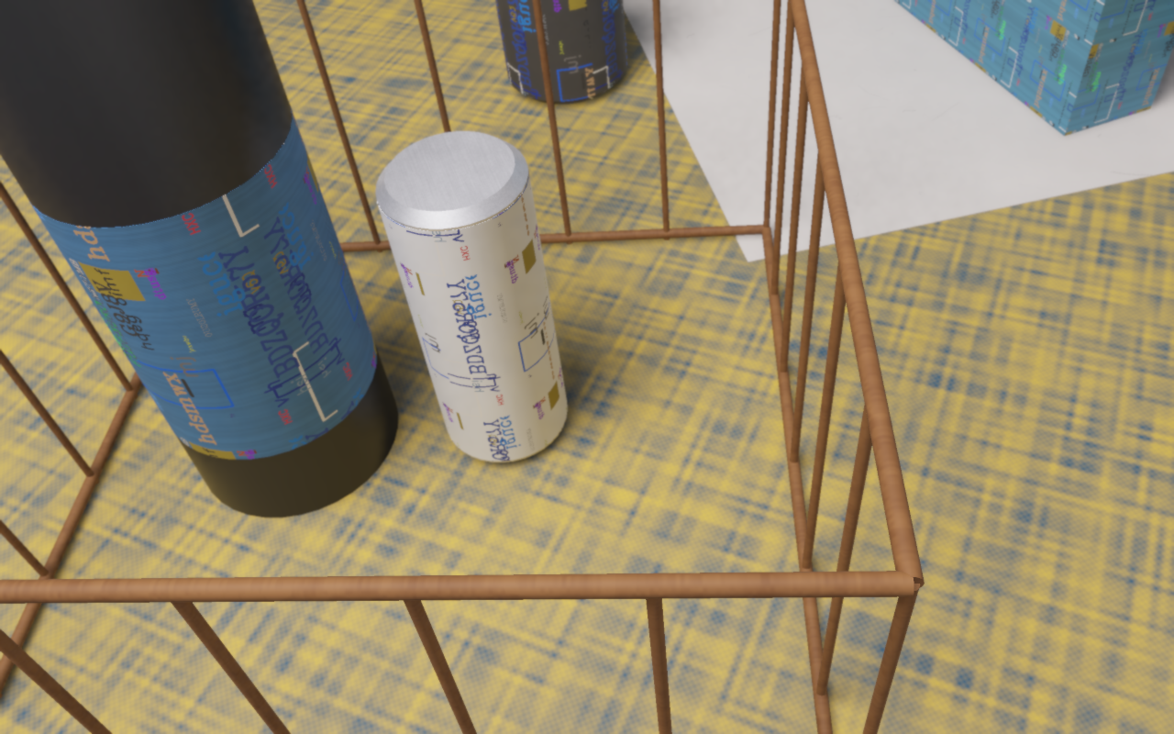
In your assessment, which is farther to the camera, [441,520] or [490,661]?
[441,520]

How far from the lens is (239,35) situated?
0.30 m

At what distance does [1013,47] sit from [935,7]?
7.4 cm

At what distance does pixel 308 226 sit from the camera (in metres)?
0.35

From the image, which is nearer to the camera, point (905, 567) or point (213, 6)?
point (905, 567)

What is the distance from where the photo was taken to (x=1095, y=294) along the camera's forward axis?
1.513 feet

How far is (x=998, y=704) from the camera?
1.111 feet

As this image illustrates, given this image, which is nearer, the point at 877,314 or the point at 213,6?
the point at 213,6

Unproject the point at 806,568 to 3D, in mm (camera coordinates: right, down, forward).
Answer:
(81, 74, 372)

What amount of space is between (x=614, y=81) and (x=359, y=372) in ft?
0.95

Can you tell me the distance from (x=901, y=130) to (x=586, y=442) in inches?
10.62

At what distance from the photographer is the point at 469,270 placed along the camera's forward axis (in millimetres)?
343

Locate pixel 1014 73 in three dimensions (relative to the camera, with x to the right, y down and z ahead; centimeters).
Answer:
(23.8, -16.3, 56.1)

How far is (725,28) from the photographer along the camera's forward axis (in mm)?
648

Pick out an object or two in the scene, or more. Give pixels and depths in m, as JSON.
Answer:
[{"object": "can", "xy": [477, 290], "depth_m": 0.350}]

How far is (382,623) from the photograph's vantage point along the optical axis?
38.1 cm

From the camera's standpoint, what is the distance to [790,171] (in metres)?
0.54

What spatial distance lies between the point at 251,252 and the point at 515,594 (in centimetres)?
17.9
